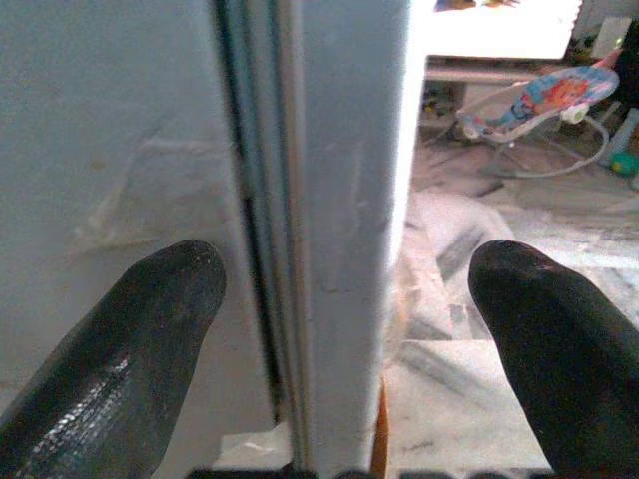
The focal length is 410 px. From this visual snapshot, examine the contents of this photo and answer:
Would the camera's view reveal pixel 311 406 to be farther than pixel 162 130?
Yes

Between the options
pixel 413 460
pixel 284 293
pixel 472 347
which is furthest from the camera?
pixel 472 347

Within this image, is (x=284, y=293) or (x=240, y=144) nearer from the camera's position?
(x=240, y=144)

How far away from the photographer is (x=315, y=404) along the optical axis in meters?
0.153

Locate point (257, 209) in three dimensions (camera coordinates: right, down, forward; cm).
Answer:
(-1.6, -0.7, 10.4)

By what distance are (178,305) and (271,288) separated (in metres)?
0.046

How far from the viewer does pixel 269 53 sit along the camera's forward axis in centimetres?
7.9

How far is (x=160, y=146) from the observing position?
0.092 m

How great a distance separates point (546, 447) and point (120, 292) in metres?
0.080

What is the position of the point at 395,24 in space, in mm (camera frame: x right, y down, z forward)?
(14, -40, 75)

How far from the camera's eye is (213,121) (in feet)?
0.289

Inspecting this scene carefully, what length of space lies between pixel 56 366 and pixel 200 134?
0.176 ft

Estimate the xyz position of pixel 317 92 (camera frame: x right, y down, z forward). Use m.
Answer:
(-0.001, -0.029, 0.082)

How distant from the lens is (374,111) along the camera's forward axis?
8.5 centimetres

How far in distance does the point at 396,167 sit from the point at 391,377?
0.925 metres

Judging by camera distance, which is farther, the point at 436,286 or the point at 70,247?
the point at 436,286

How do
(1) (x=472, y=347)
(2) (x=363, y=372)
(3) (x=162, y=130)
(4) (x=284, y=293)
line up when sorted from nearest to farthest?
(3) (x=162, y=130) → (4) (x=284, y=293) → (2) (x=363, y=372) → (1) (x=472, y=347)

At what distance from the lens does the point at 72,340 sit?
0.061 metres

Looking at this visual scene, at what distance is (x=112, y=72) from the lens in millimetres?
83

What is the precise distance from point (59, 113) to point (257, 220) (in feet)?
0.161

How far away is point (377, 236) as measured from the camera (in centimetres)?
10.5

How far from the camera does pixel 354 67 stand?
0.079 meters

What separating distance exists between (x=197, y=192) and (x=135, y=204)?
1.7 cm
